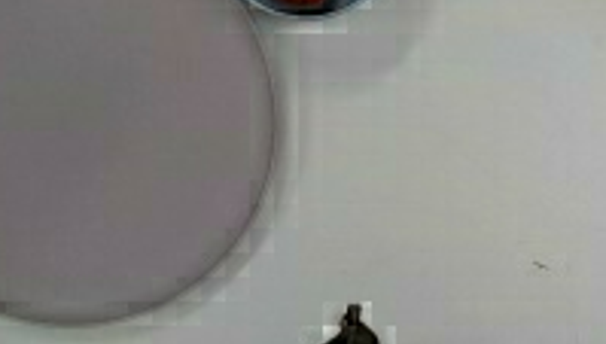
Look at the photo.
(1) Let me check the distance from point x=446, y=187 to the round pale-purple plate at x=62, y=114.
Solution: 22.7 centimetres.
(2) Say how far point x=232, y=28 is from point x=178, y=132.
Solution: 6.7 centimetres.
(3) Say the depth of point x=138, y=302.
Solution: 53.9 centimetres.
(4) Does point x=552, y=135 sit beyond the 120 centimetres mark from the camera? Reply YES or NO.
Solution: NO.
